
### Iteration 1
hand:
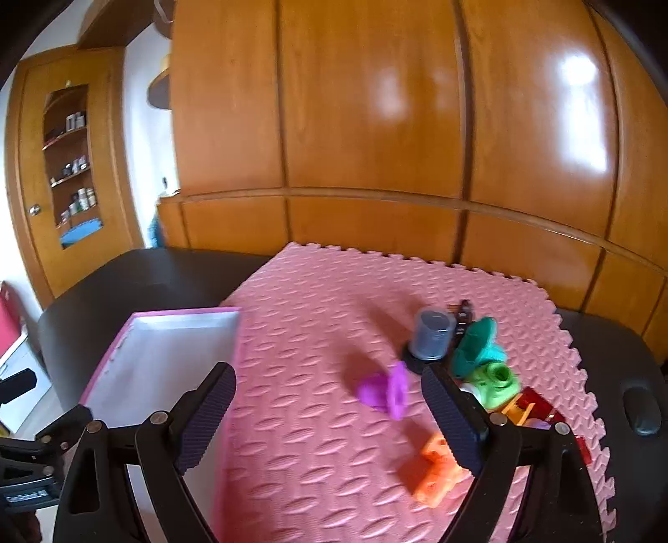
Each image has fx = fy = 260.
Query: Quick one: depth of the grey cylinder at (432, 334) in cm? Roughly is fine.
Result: 24 centimetres
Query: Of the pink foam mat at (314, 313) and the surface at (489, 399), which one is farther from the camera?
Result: The pink foam mat at (314, 313)
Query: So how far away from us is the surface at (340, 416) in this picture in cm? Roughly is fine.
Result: 22 centimetres
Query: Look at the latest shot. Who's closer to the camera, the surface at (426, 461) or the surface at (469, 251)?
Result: The surface at (426, 461)

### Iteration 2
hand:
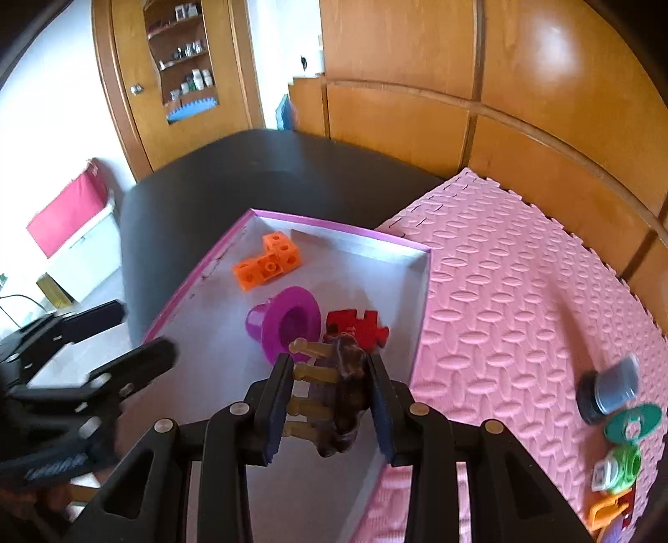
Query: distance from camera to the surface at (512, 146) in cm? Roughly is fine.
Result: 29 centimetres
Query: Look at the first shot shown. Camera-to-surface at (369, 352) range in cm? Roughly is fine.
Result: 30 centimetres
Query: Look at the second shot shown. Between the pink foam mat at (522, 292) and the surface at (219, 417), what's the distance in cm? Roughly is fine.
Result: 28 centimetres
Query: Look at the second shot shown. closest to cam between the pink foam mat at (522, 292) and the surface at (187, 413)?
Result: The surface at (187, 413)
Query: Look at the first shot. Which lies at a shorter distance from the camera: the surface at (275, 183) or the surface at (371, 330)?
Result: The surface at (371, 330)
